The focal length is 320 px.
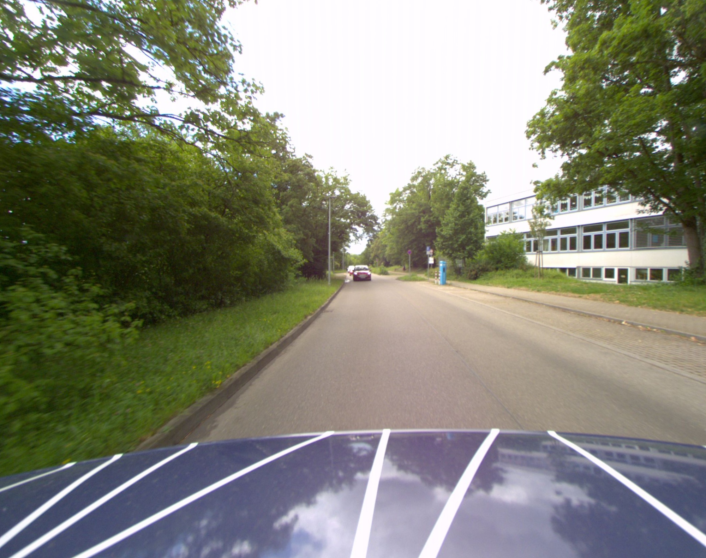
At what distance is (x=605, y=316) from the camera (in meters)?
8.38

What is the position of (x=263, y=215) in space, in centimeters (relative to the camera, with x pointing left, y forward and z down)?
(277, 1061, -203)

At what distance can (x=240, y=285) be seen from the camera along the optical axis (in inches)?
493

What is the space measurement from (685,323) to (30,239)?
12747mm

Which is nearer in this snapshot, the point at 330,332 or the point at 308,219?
the point at 330,332

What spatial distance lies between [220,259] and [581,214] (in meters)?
30.8

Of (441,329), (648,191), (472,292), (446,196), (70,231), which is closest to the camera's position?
(70,231)

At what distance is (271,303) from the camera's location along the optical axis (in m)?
12.1

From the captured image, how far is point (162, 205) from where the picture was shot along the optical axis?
7.22 m

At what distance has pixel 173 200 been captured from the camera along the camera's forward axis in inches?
303

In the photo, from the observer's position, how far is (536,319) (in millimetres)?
8597

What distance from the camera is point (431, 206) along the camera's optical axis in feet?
180

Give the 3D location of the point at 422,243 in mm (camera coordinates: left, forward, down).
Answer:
(-12410, 54469, -6278)

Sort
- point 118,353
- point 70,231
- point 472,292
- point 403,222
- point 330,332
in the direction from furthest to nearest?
point 403,222 → point 472,292 → point 330,332 → point 70,231 → point 118,353

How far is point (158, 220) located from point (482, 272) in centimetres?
2239

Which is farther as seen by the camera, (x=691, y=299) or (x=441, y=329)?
(x=691, y=299)

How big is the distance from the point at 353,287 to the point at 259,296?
11.8 metres

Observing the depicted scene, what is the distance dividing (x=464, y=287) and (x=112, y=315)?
60.1 ft

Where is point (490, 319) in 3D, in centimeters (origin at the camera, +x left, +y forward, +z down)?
(-406, 906, 119)

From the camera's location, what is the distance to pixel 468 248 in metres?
24.5

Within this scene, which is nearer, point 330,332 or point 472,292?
point 330,332

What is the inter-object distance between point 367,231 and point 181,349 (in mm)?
28573

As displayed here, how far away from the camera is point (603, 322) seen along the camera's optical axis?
25.5 feet
